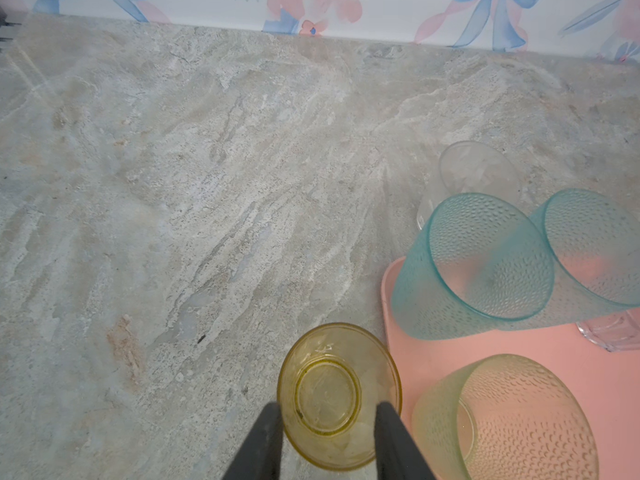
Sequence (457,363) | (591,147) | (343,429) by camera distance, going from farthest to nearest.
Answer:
(591,147) → (457,363) → (343,429)

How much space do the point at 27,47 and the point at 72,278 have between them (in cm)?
30.4

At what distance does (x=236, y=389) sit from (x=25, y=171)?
290mm

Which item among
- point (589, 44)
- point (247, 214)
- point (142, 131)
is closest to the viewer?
point (247, 214)

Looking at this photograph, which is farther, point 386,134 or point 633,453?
point 386,134

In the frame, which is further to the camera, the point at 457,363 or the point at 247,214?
the point at 247,214

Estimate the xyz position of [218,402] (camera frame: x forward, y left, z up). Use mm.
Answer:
(243, 78, -117)

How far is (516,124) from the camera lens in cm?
41.0

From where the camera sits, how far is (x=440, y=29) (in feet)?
1.568

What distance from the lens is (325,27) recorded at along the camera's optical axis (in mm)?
469

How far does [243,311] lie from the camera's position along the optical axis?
0.274 meters

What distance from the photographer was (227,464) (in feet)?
0.744

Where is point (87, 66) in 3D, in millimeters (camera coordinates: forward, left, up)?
(382, 276, 193)

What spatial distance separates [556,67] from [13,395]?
734mm

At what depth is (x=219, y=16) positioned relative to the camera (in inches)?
17.72

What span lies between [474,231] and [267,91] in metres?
0.303

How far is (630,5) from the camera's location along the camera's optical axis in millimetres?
459

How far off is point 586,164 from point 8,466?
62.9 centimetres

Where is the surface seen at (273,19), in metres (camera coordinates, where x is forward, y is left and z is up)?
(0.456, 0.067, 0.300)

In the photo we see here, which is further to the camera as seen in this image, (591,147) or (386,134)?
(591,147)

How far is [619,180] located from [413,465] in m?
0.498

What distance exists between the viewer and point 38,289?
0.882 ft

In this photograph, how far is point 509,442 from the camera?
20.5 cm
